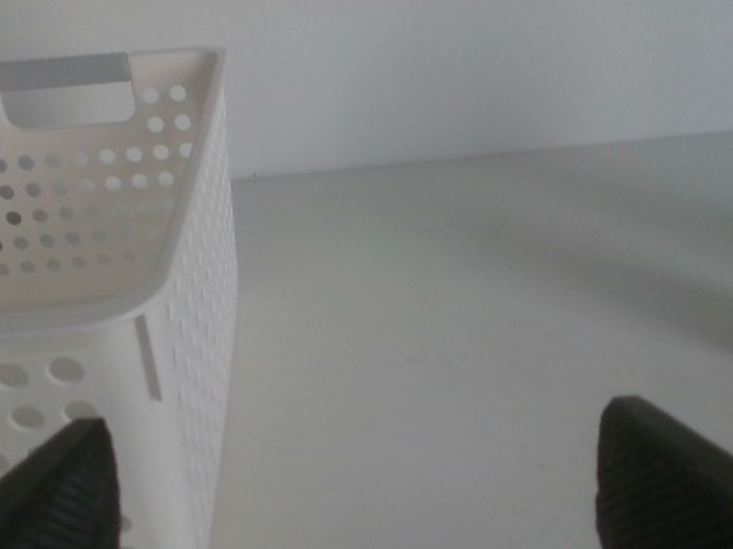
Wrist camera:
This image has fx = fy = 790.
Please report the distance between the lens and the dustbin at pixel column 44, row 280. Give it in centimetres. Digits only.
48
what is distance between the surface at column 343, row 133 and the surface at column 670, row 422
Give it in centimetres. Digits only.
56
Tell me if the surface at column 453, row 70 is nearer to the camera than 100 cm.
Yes.
